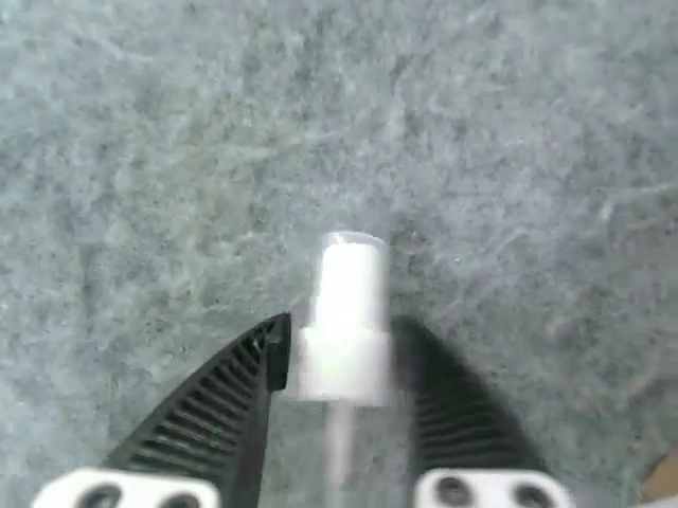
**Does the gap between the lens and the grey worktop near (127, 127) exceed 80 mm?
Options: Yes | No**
Yes

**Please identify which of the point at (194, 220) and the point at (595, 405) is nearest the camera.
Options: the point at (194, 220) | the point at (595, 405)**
the point at (595, 405)

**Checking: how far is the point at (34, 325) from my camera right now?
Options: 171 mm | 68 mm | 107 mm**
171 mm

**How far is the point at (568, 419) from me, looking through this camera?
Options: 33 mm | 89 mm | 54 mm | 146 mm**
146 mm

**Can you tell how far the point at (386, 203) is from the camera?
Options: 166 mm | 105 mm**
166 mm

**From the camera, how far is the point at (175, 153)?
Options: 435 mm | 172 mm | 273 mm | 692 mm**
172 mm

